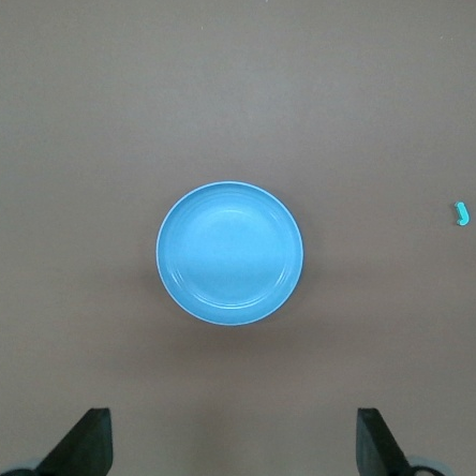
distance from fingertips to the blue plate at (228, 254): 42.2 centimeters
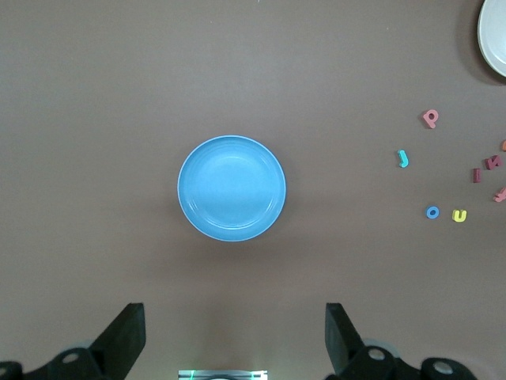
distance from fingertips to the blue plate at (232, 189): 42.2 centimeters
